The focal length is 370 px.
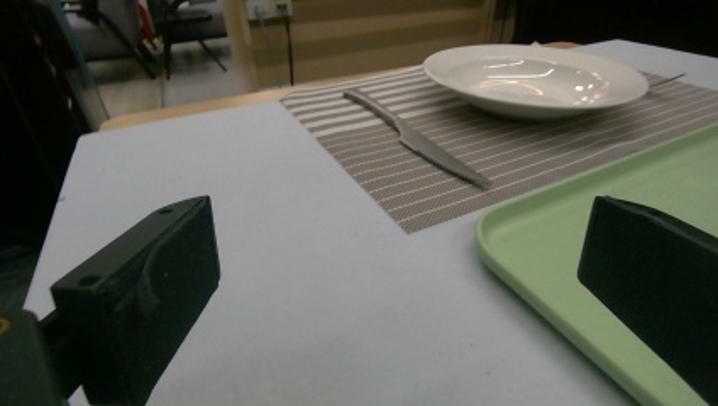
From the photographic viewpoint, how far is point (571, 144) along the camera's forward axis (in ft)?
1.023

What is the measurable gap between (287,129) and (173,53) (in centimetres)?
392.9

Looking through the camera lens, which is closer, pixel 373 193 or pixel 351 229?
pixel 351 229

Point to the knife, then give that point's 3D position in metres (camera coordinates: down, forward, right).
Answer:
(419, 139), at (-0.055, 0.321, 0.054)

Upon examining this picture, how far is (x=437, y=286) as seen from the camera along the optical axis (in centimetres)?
18.8

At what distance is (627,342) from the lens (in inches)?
6.16

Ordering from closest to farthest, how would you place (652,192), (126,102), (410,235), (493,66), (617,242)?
(617,242) < (410,235) < (652,192) < (493,66) < (126,102)

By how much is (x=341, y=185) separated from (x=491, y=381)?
16.1cm

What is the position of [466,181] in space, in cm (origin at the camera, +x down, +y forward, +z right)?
(-1.5, 26.7, 8.0)

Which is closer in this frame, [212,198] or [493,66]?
[212,198]

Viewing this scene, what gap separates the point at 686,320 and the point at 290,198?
0.217 metres

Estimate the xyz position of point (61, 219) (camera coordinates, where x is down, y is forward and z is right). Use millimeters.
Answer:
(11, 239, -195)

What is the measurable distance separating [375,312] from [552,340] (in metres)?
0.080

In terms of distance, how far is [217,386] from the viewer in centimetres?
14.8

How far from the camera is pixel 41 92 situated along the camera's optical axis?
39.32 inches

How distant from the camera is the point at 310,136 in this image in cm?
33.6

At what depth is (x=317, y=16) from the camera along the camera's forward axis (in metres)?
1.492

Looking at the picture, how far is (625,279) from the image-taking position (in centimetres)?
7.8
